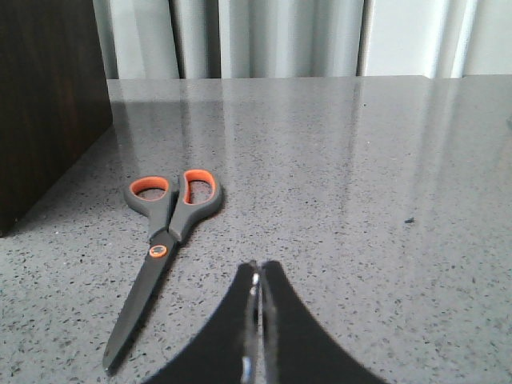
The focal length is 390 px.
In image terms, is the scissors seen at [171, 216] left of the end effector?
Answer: Yep
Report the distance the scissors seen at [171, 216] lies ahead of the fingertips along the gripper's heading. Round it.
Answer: ~16 cm
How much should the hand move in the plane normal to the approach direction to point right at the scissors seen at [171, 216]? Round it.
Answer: 6 cm left, 5 cm down
